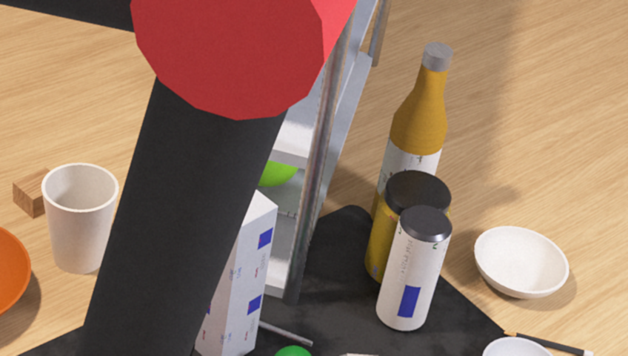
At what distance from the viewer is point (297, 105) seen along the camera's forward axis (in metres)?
1.124

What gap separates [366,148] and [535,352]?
1.199ft

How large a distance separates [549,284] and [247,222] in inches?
16.62

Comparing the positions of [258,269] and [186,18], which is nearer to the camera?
[186,18]

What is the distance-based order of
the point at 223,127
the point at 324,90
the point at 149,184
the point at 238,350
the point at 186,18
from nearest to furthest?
1. the point at 186,18
2. the point at 223,127
3. the point at 149,184
4. the point at 324,90
5. the point at 238,350

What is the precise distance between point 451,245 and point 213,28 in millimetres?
766

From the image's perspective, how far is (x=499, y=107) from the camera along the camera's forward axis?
151.6cm

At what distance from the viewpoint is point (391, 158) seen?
1233mm

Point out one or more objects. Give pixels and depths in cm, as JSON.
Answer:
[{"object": "cup", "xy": [79, 228], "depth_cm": 111.1}, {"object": "bowl", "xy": [520, 262], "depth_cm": 127.4}]

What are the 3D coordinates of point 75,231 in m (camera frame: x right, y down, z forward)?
(-0.236, 0.053, 1.115)

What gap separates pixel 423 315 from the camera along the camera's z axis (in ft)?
3.804

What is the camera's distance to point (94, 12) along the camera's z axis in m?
0.603

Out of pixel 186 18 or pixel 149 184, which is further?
pixel 149 184

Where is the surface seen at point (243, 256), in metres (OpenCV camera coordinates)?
(-0.063, 0.070, 1.003)

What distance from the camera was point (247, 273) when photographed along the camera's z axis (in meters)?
1.026

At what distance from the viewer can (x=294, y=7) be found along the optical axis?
0.543 m

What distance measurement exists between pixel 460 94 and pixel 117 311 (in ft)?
2.890

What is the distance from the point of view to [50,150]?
1.308 meters
